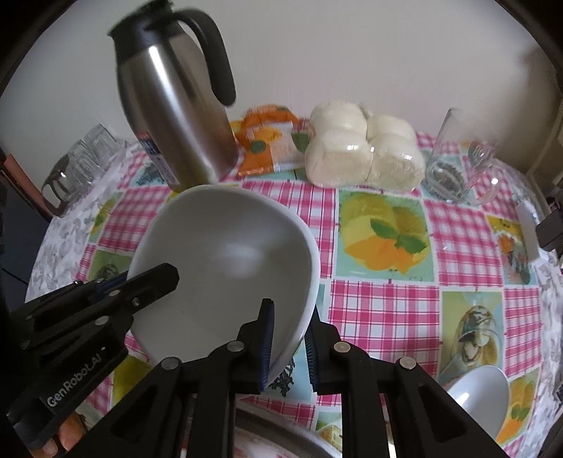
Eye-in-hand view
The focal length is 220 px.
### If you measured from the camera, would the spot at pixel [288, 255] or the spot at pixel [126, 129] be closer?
the spot at pixel [288, 255]

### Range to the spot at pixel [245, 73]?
28.2 centimetres

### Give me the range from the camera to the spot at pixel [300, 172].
27.6 centimetres

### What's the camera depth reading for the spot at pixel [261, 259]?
15.8 centimetres

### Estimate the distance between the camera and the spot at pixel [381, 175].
22.2 centimetres

